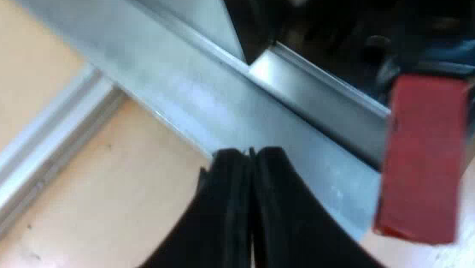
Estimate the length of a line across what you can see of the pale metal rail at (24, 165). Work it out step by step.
Real span ≈ 3.6 cm
Endpoints: (5, 148), (45, 185)
Span in the image = √((45 − 5)² + (185 − 148)²) = 54 px
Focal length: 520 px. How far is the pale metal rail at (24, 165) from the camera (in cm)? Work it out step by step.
Distance from the camera = focal length × real span / span in the image = 520 × 3.6 / 54 = 34.7 cm
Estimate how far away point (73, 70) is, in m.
0.391
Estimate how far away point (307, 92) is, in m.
0.304
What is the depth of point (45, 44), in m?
0.405
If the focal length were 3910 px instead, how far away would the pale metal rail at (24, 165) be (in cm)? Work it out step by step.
Distance from the camera = focal length × real span / span in the image = 3910 × 3.6 / 54 = 260.7 cm
